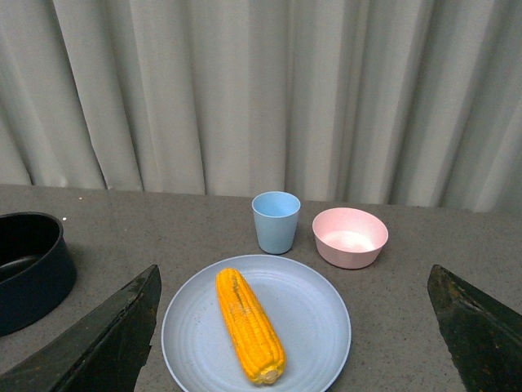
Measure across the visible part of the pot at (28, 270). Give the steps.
True size ≈ 16.0 cm
Edge pixels: (38, 212), (38, 319)
Apparent size = 319 − 212 = 107 px
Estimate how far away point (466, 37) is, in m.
0.514
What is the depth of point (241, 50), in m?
0.543
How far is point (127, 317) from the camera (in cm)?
7.8
